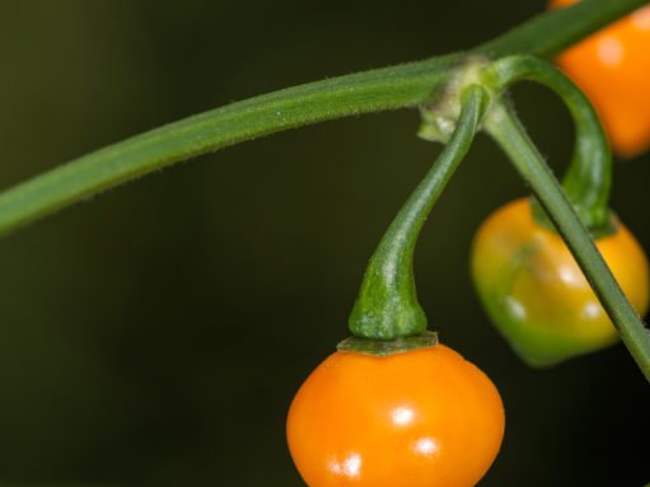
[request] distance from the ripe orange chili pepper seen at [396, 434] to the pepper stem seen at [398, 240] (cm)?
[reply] 1.4 cm
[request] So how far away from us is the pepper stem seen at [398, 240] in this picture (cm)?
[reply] 12.7 cm
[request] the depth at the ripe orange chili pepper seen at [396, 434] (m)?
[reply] 0.125 m
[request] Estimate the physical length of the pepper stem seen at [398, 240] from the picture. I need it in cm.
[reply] 1.9 cm
